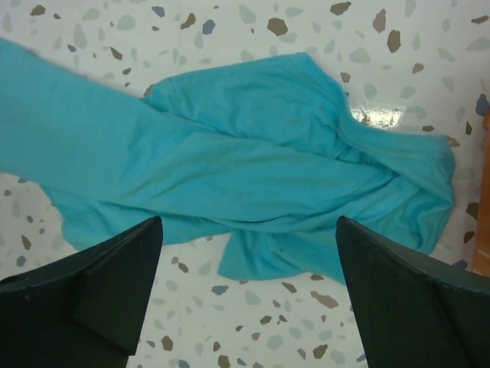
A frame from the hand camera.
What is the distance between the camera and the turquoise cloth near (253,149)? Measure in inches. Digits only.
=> 12
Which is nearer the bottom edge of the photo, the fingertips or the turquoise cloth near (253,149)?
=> the fingertips
